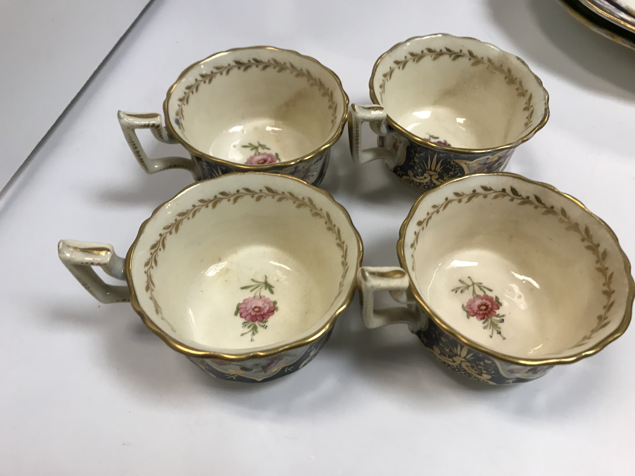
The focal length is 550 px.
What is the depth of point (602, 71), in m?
0.314
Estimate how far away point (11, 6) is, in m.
0.244
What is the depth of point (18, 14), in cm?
24.8
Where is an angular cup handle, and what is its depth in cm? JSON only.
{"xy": [159, 134], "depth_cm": 23.8}
